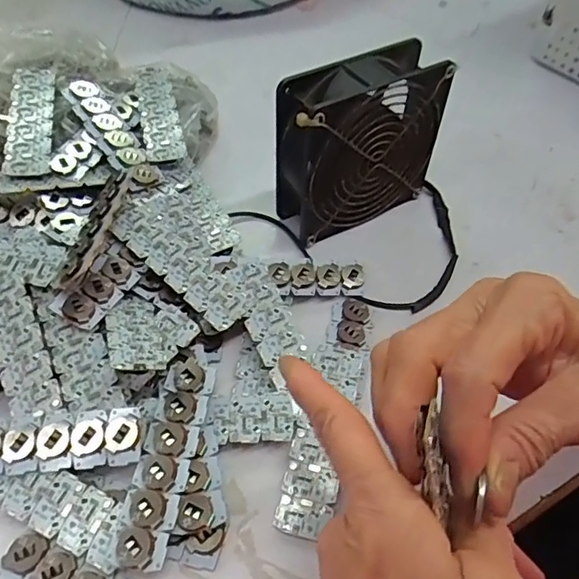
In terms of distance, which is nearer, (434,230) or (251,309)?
(251,309)

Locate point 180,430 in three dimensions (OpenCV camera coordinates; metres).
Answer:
(-0.059, 0.076, 0.283)

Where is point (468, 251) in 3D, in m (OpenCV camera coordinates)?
(0.138, -0.029, 0.405)

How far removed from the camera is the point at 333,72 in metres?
0.34

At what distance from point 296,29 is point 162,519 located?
63.9 centimetres

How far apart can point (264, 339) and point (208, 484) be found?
92 mm

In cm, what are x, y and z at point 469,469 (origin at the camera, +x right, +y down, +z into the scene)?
(6.1, 6.1, 17.9)

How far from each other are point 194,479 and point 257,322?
0.332 ft

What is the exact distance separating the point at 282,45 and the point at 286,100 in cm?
46.8

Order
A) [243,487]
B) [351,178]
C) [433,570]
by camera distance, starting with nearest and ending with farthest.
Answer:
1. [433,570]
2. [243,487]
3. [351,178]

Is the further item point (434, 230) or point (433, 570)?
point (434, 230)

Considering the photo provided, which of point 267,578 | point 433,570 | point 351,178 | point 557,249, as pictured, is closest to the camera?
point 433,570

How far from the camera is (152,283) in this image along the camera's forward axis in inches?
13.54

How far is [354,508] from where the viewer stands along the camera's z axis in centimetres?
17.1

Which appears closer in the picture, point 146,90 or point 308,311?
point 308,311

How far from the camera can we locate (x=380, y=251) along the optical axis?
0.40m

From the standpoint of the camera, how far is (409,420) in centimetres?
18.4

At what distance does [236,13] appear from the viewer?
0.64m

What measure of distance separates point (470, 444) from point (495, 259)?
0.829 feet

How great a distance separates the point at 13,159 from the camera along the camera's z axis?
364 millimetres

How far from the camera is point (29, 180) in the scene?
362 millimetres

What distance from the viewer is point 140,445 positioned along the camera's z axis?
0.916 ft

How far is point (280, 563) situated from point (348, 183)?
0.24 metres
